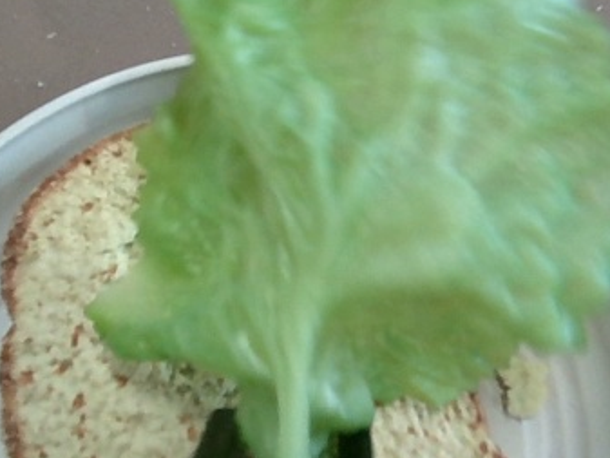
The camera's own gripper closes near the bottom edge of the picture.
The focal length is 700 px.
How far is the lettuce leaf @ <390, 163> from the end of the gripper fingers, in centimetres? -> 7.8
